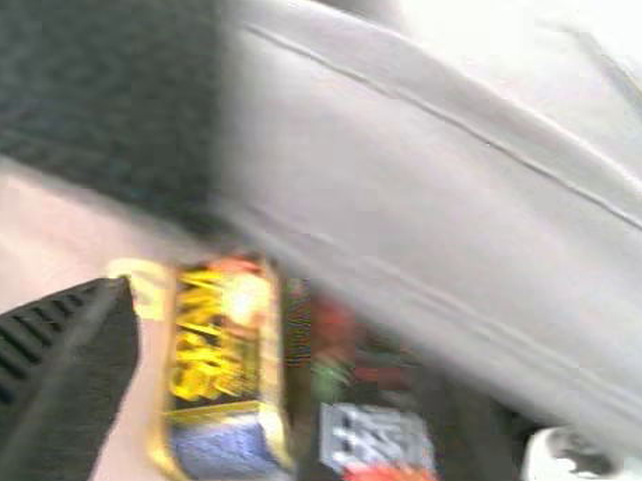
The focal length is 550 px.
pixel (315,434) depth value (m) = 0.19
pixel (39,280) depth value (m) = 0.30
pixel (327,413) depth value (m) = 0.19
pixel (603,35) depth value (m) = 0.29
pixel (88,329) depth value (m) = 0.09
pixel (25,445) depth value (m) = 0.07
